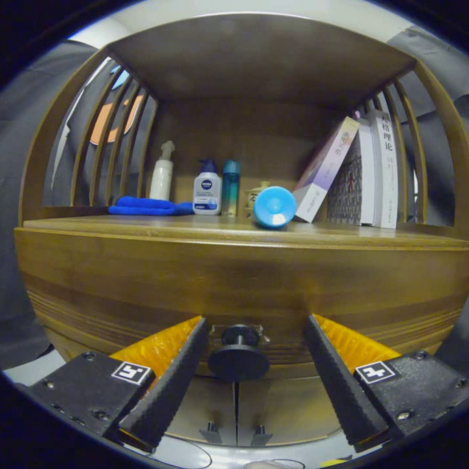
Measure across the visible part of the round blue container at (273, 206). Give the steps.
True span ≈ 3.2 cm
Edges: (253, 207), (296, 207)
Span in the image = 296 - 253 = 43 px
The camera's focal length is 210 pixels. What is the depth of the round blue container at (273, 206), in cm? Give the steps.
Depth = focal length × true span / span in the image = 210 × 3.2 / 43 = 15.6 cm
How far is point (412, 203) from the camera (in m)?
0.272
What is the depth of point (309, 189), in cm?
30.9
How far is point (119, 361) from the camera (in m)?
0.062
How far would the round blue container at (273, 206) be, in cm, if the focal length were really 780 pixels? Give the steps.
Depth = focal length × true span / span in the image = 780 × 3.2 / 43 = 58.0 cm
